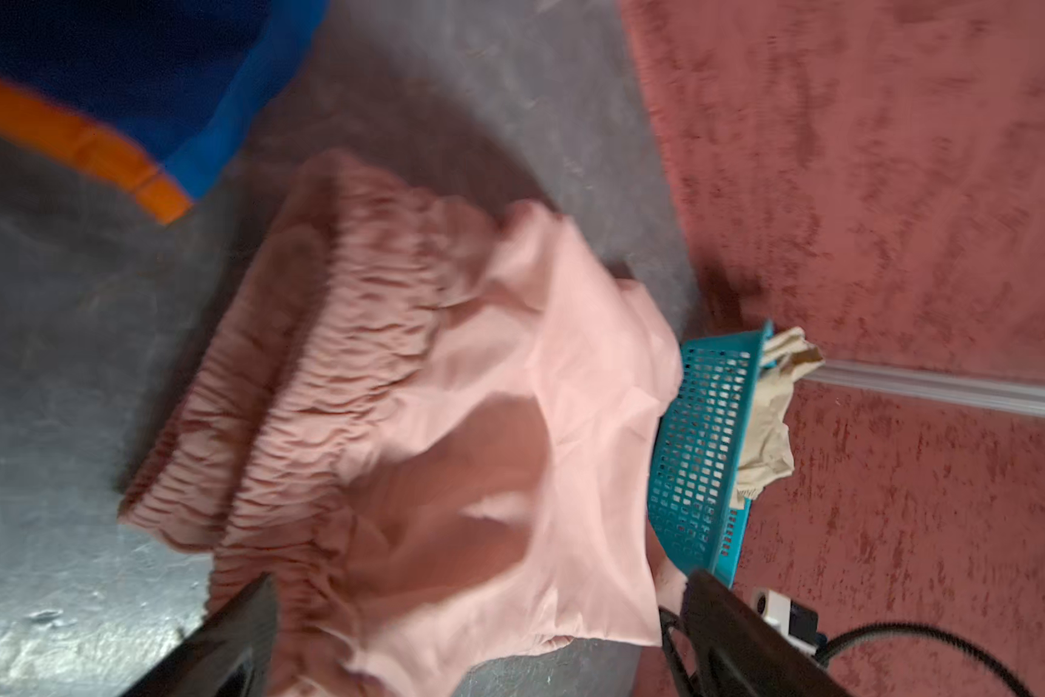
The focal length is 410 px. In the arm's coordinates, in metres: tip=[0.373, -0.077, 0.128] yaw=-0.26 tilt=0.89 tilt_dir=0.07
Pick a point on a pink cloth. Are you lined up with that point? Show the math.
Pink cloth: at (402, 451)
Going straight down, the gripper lands at: (322, 495)
Error right in the picture ≈ 0.029 m
Error up in the picture ≈ 0.007 m
Picture right, in the arm's axes = (cos(yaw), sin(yaw)) = (cos(-0.26), sin(-0.26)) = (0.966, -0.257)
Picture up, in the arm's axes = (-sin(yaw), cos(yaw)) = (0.257, 0.966)
Move = error right × picture right + error up × picture up = 0.029 × (0.966, -0.257) + 0.007 × (0.257, 0.966) = (0.030, -0.001) m
New position = tip + move = (0.373, -0.077) + (0.030, -0.001) = (0.403, -0.078) m
Length of the move = √(0.030² + (-0.001)²) = 0.030 m
Lined up (within 0.02 m)? 0.030 ≥ 0.02, so no
